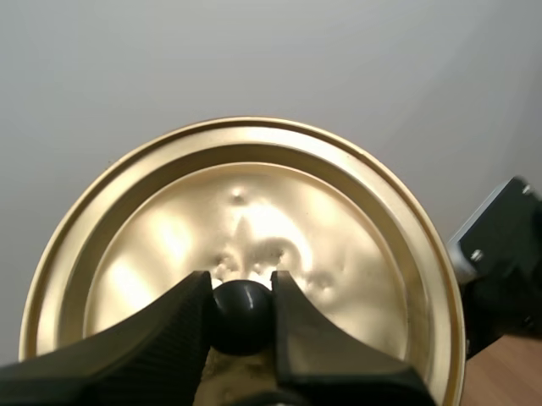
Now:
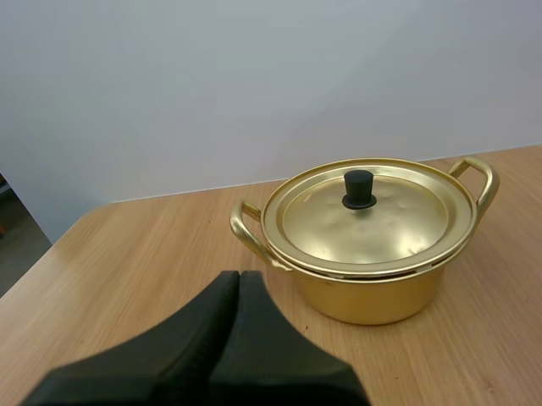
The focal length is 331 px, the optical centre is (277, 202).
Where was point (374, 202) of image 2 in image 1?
out of view
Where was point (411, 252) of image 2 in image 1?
out of view
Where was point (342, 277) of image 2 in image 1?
out of view
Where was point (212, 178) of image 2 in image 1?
out of view
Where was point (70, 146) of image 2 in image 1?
out of view
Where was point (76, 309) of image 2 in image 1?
out of view
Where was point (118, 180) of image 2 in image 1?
out of view
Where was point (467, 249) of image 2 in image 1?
out of view
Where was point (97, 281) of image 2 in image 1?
out of view
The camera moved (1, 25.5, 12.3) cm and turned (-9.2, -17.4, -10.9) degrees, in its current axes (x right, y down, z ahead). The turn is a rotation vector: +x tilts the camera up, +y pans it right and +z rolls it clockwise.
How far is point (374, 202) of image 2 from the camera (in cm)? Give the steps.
In image 1: out of view, so can't triangulate
Estimated depth ≈ 26.8 cm
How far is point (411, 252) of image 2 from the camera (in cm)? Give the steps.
In image 1: out of view, so can't triangulate
Estimated depth ≈ 22.2 cm
